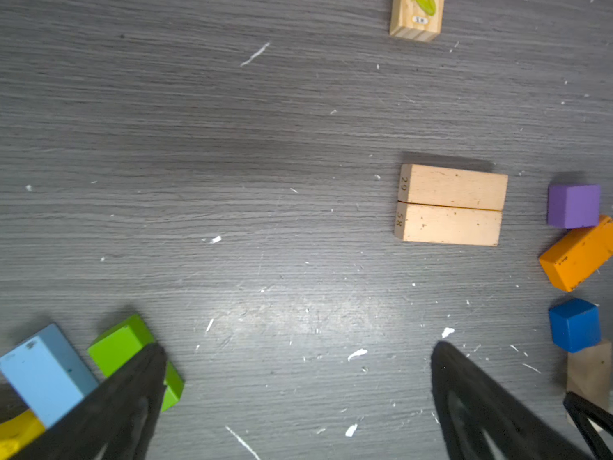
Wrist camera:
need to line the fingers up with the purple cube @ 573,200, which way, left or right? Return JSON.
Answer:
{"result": "right"}
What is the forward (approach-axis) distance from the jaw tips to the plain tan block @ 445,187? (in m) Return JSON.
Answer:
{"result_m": 0.112}
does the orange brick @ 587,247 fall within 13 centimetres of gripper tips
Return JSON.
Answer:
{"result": false}
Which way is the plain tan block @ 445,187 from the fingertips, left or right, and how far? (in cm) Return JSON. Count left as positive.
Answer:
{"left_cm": -10.7}
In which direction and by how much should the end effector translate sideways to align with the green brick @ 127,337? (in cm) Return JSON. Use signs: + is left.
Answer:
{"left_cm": 10.2}
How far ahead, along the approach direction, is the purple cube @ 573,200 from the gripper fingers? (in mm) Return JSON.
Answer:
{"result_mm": 121}
